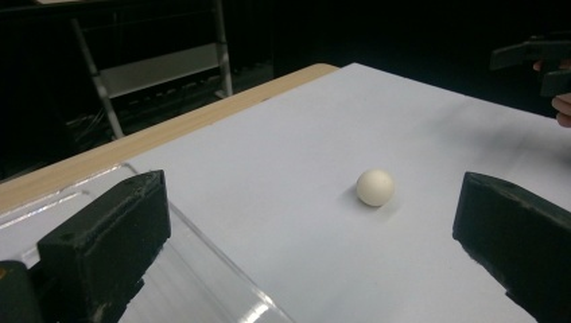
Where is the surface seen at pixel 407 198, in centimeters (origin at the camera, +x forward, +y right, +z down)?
(34.2, 14.3, 4.3)

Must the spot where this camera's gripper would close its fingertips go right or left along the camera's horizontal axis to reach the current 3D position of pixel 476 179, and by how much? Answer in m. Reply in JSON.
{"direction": "right", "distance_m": 0.041}

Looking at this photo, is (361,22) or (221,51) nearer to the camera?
(361,22)

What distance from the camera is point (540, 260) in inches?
2.46

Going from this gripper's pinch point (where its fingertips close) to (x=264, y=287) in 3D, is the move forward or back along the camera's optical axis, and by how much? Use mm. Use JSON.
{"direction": "forward", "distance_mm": 141}

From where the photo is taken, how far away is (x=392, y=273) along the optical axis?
26.4 cm

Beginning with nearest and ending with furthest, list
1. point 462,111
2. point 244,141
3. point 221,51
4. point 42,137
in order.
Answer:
point 244,141
point 462,111
point 42,137
point 221,51

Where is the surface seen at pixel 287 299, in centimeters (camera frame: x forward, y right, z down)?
(24.6, 0.2, 11.6)

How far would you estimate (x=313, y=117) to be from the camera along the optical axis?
49.4 centimetres

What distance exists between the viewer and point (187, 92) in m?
2.145

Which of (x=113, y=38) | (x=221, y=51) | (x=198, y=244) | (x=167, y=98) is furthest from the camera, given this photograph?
(x=167, y=98)

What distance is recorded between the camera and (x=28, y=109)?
1.112 metres

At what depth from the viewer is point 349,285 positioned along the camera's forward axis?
0.255 meters

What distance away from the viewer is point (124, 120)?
1.876 meters

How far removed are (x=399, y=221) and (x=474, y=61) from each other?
0.495 meters

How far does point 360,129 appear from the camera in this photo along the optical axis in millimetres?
465

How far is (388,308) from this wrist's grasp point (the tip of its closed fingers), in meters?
0.185

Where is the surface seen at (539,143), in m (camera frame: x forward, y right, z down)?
(0.428, 0.375, -0.027)

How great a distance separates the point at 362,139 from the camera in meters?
0.441

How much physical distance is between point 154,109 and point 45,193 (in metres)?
1.729

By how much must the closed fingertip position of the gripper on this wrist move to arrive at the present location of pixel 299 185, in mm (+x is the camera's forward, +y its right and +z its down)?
(247, 8, 21)

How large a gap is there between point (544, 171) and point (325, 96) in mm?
347

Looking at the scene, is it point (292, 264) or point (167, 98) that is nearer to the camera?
point (292, 264)

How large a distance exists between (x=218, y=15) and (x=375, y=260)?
69.82 inches

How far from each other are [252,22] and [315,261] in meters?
2.288

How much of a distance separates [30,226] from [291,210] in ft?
0.918
